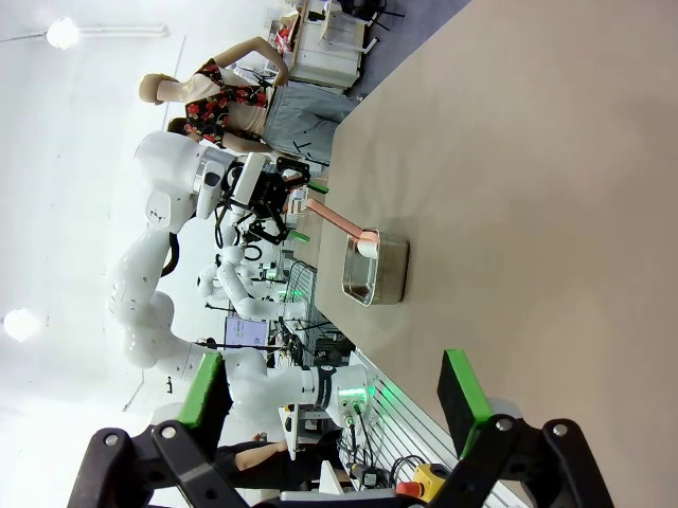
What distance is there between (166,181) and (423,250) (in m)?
0.429

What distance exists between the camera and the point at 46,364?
416.1 cm

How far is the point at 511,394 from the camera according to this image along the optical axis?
34.4 cm

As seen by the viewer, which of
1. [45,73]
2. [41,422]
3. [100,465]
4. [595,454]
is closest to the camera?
[100,465]

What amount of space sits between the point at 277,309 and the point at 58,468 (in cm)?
285.8

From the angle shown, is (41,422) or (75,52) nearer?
(41,422)

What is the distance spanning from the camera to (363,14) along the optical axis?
3.375 m

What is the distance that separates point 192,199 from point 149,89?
120.1 cm

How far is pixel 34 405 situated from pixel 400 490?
483.0cm

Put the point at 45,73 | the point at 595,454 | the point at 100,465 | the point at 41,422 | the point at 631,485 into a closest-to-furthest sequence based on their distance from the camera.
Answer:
the point at 100,465 → the point at 631,485 → the point at 595,454 → the point at 41,422 → the point at 45,73

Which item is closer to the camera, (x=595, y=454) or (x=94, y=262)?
(x=595, y=454)

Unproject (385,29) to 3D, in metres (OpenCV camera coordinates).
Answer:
(0.471, -2.414, 3.490)

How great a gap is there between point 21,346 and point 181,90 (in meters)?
5.003

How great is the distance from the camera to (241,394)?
951 mm

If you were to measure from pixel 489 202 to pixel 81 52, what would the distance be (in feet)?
19.783

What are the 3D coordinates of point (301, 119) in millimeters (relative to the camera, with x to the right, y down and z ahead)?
(-171, -628, 1623)

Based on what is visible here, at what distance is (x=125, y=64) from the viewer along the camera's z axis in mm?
4266

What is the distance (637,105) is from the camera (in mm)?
220

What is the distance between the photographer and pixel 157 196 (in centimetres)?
60.1

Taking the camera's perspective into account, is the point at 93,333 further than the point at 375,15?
Yes

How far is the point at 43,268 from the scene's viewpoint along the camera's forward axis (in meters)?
4.167

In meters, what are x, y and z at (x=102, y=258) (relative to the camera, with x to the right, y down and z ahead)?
(-3.165, -0.024, 4.451)

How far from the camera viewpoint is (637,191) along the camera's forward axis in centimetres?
22.6
